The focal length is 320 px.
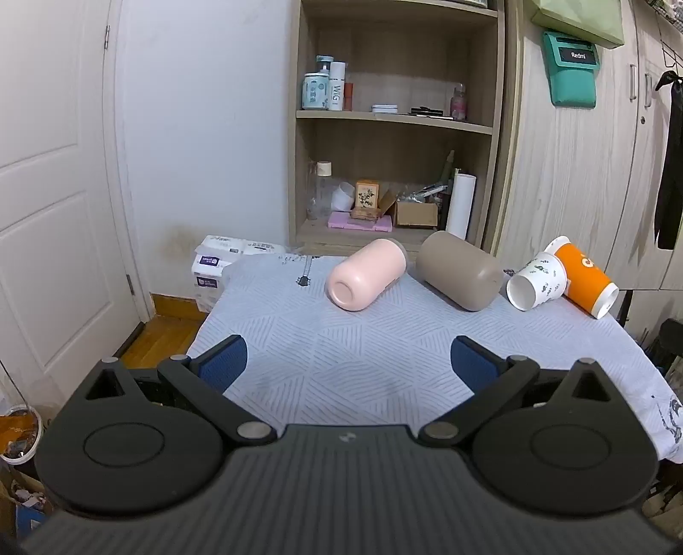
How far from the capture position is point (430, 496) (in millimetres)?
42

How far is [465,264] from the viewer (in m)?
0.371

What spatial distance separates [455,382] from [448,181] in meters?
0.694

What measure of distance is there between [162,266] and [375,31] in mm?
1281

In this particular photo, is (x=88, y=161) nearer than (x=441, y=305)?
No

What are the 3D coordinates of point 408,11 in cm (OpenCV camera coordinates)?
(15.3, -62.1, 58.5)

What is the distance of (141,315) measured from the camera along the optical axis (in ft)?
4.317

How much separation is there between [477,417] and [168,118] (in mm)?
1316

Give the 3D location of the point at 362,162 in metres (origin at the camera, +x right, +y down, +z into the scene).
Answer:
(0.050, -0.320, 0.960)

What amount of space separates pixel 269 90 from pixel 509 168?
31.39 inches

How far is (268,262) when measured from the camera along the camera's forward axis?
0.480m

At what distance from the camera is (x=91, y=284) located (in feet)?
3.180

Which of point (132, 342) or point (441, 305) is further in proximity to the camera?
point (132, 342)

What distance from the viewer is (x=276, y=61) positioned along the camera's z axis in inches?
35.27

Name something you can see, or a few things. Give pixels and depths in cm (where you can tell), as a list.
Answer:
- pink cup (367,273): 36.2 cm
- white door (56,192)
- taupe cup (459,269): 37.3 cm
- orange paper cup (587,278): 37.7 cm
- white leaf-print paper cup (537,280): 37.0 cm

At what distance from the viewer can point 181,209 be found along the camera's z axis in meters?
1.164

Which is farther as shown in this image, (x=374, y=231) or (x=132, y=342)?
(x=132, y=342)

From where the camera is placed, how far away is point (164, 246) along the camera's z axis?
1242mm
